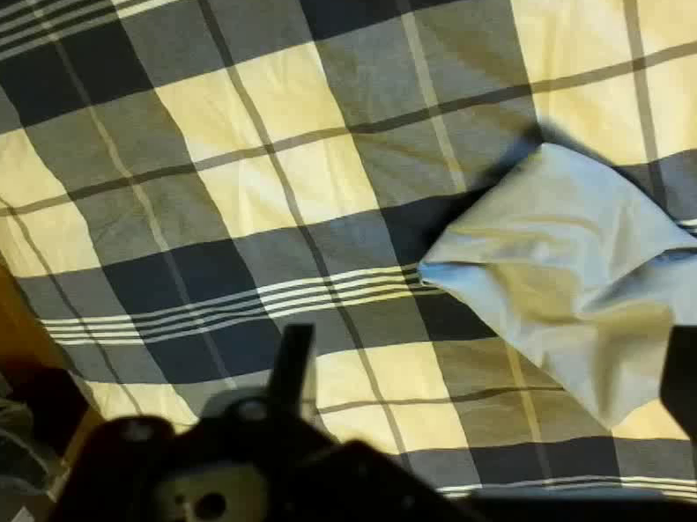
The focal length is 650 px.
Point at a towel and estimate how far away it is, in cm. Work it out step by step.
Position in the image: (567, 261)
Edge pixels: (539, 367), (663, 212)
Size in pixels = √((663 - 539)² + (367 - 212)²) = 198 px
Actual size ≈ 17.4 cm
Depth = focal length × actual size / size in pixels = 650 × 17.4 / 198 = 57.1 cm
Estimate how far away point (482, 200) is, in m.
0.533
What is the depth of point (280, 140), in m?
0.573
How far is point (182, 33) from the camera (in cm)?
53.7
